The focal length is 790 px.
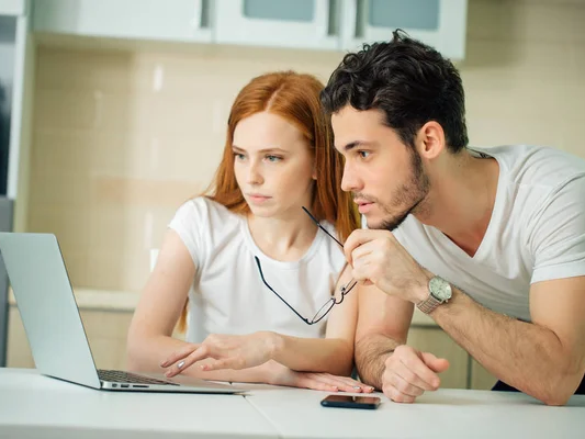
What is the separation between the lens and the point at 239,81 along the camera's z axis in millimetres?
3011

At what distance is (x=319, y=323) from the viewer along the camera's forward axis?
180 centimetres

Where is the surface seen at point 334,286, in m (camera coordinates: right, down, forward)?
(0.10, 0.16, 1.83)

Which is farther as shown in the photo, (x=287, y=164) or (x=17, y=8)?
(x=17, y=8)

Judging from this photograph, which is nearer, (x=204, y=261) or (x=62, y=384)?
(x=62, y=384)

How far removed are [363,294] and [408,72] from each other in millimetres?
476

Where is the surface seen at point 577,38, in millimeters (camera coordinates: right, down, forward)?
(1128, -714, 3091)

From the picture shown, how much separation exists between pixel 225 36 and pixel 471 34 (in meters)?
1.00

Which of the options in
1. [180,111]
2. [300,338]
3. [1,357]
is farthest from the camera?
[180,111]

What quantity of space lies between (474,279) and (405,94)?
41 cm

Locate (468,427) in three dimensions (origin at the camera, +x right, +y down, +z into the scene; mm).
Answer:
(207, 246, 925)

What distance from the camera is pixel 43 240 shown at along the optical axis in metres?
1.06

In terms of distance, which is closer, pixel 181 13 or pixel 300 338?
pixel 300 338

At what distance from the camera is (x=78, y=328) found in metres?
1.08

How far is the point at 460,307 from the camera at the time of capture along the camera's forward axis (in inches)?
52.2

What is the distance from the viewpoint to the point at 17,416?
83 cm

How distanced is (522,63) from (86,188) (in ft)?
5.73

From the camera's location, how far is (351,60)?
1615 mm

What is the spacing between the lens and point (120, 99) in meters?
2.96

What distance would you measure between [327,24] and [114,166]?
0.96 meters

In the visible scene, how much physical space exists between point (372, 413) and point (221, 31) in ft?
6.17

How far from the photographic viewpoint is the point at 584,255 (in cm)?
133

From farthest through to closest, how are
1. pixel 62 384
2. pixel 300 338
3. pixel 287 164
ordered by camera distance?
pixel 287 164 → pixel 300 338 → pixel 62 384
